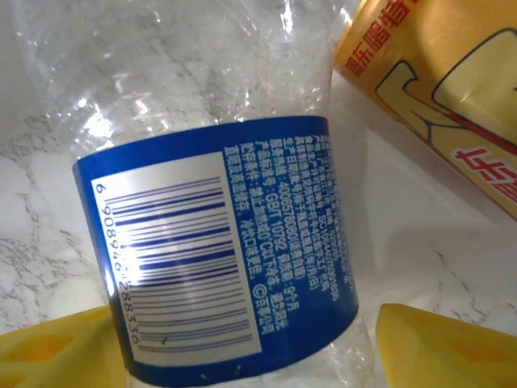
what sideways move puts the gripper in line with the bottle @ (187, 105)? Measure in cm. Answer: 2.5 cm left
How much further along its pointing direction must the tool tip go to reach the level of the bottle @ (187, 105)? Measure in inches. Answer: about 1.6 in
